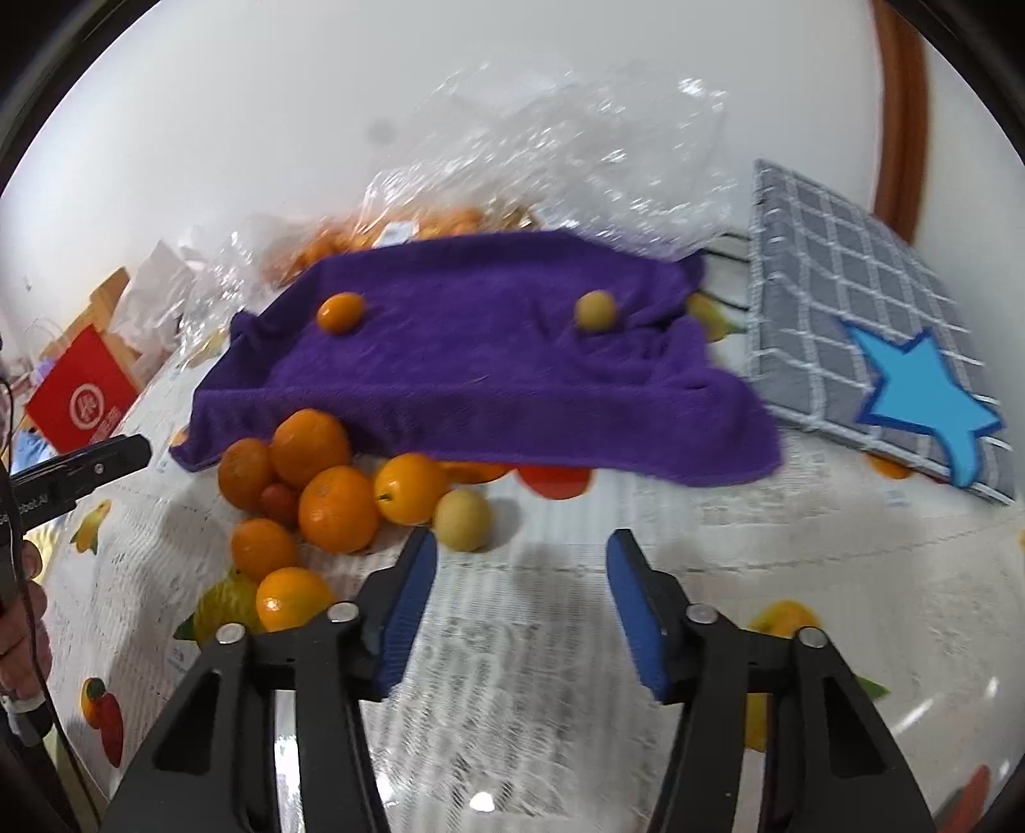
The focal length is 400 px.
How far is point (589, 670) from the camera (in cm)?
12.4
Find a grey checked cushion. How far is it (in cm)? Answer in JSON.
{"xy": [827, 261], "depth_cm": 23.3}
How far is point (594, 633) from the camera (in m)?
0.13
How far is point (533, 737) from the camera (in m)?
0.11
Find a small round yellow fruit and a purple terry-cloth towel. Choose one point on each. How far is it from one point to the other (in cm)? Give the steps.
Small round yellow fruit: pixel (460, 516), depth ≈ 15.4 cm
Purple terry-cloth towel: pixel (467, 359), depth ≈ 24.4 cm
Gap across the image ≈ 8.0 cm
Depth gap = 24.4 - 15.4 = 9.0 cm
Straight-line distance = sqrt(gap across the image^2 + depth gap^2) = sqrt(8.0^2 + 9.0^2) = 12.0 cm
